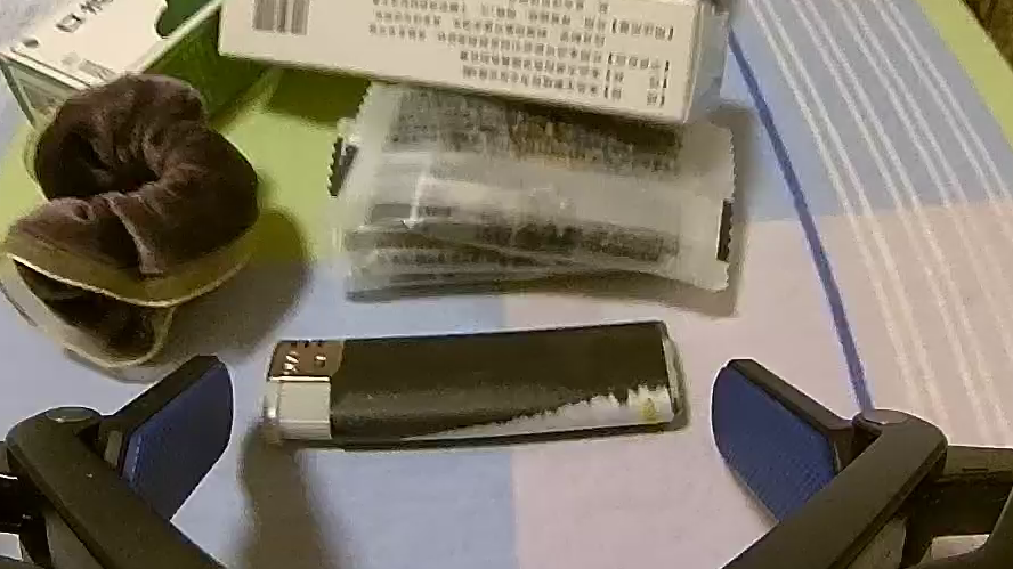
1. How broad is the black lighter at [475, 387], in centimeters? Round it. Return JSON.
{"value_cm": 2}
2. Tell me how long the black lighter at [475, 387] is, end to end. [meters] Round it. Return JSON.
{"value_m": 0.08}
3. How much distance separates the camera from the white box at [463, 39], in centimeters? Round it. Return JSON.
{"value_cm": 19}
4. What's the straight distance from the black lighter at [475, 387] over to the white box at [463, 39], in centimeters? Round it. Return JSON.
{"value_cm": 8}
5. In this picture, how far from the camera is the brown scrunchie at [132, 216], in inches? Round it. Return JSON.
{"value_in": 7}
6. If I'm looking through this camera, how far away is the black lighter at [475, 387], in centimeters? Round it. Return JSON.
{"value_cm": 16}
